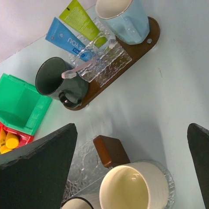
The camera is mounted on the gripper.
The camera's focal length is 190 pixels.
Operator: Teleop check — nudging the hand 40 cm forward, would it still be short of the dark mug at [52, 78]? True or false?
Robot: false
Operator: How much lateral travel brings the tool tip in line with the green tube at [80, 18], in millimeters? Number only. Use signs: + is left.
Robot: 98
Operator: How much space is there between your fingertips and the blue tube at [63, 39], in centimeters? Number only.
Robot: 28.7
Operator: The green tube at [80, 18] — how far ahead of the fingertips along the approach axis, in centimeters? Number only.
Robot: 27.2
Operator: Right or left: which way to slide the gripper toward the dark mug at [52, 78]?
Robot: left
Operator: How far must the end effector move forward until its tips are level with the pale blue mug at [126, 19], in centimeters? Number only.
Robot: 25.5
